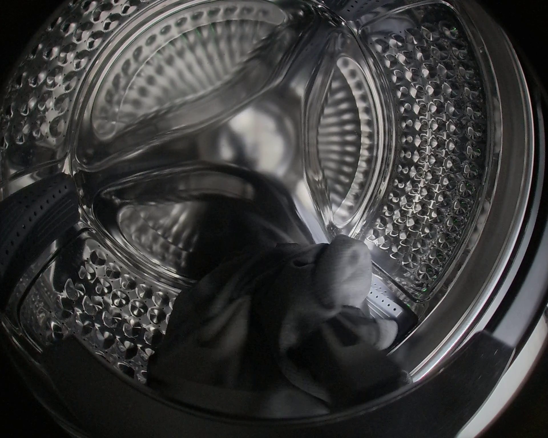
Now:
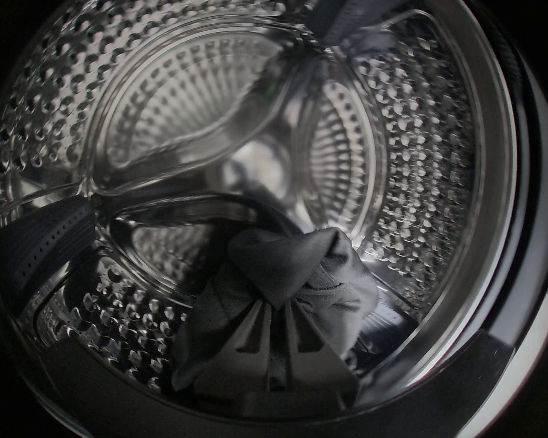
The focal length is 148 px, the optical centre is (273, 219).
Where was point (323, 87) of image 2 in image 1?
[334, 62]
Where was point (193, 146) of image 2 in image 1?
[184, 110]
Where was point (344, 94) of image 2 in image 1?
[357, 71]
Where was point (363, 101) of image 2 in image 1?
[375, 80]
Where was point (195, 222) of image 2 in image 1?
[187, 199]
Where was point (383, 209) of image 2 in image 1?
[388, 195]
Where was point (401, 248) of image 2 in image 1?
[403, 237]
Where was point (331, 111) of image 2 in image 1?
[340, 88]
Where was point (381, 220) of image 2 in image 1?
[385, 207]
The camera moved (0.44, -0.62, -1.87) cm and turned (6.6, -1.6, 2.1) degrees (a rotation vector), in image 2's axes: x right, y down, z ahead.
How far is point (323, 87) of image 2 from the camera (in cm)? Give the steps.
Same point in image 1: (334, 62)
Lens distortion: too large to triangulate
Estimated depth ≈ 17.9 cm
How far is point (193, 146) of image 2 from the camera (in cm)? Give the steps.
Same point in image 1: (184, 110)
Lens distortion: too large to triangulate
Estimated depth ≈ 14.1 cm
